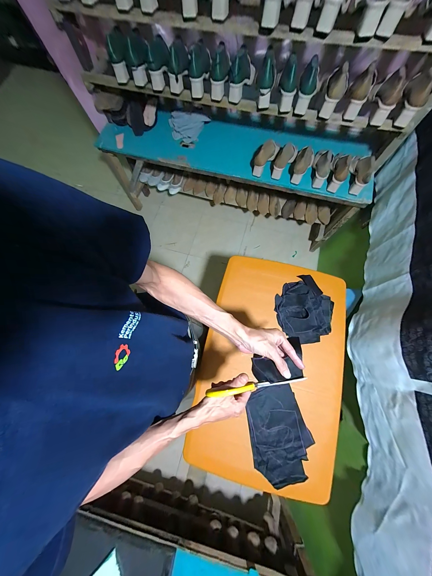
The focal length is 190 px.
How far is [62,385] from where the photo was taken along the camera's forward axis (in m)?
0.15

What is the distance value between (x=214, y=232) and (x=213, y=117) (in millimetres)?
752

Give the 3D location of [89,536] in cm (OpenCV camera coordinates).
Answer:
(-43.2, 84.9, 64.4)

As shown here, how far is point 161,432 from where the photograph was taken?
371 millimetres

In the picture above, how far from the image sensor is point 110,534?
65.0cm

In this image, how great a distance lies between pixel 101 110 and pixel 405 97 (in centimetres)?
145.9

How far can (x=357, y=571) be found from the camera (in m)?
0.58

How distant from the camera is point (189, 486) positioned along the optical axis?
3.863 ft

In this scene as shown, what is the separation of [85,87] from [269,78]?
0.92 m

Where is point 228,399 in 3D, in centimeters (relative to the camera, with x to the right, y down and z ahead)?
(2.6, 23.5, 39.7)

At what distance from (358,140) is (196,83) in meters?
0.96

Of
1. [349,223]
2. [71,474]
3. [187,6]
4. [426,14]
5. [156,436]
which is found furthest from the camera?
[349,223]

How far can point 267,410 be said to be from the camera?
62.9 centimetres

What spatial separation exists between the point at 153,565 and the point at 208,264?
1.48 m

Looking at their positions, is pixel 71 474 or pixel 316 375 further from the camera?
pixel 316 375

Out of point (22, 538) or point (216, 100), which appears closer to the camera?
point (22, 538)

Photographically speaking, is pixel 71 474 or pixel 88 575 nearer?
pixel 71 474

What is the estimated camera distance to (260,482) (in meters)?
0.59

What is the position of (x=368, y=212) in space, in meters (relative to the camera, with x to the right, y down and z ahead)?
(0.852, -0.423, 1.055)

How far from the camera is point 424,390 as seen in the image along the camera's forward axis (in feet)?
1.60

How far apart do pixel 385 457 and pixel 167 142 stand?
1766mm

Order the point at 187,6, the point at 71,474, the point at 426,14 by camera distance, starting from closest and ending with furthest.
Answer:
the point at 71,474 → the point at 426,14 → the point at 187,6

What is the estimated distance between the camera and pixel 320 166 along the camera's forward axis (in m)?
0.93
